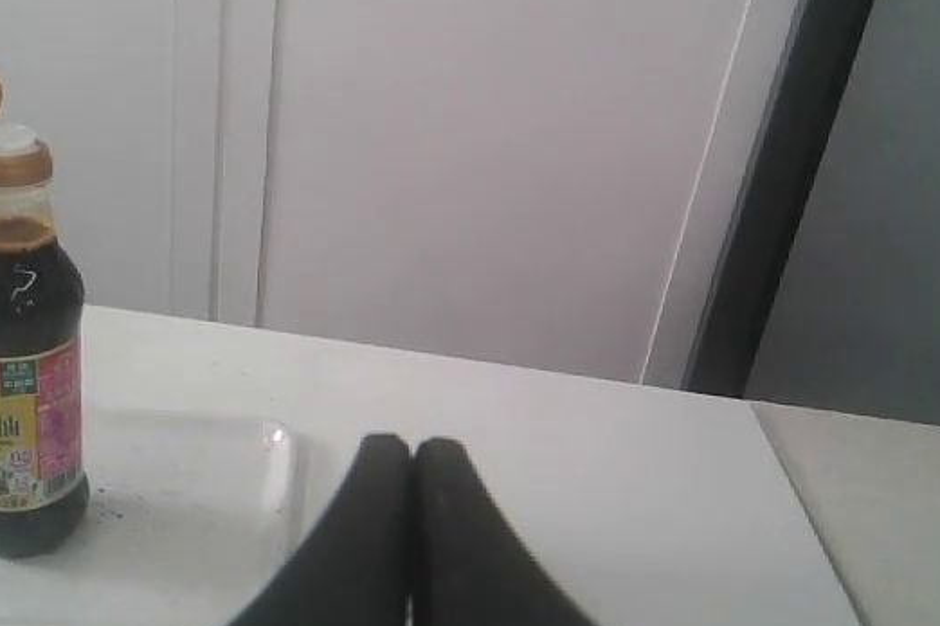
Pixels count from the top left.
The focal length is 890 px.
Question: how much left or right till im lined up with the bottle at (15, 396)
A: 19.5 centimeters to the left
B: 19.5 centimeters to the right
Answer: A: 19.5 centimeters to the left

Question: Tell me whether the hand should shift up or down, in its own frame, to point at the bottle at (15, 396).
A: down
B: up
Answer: A: down

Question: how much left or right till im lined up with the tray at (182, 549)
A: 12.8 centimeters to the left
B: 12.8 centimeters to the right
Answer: A: 12.8 centimeters to the left

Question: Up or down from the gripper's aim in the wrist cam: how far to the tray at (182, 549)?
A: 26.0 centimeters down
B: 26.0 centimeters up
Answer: A: 26.0 centimeters down

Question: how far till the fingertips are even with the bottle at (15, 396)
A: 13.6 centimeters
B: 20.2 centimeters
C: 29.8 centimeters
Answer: C: 29.8 centimeters

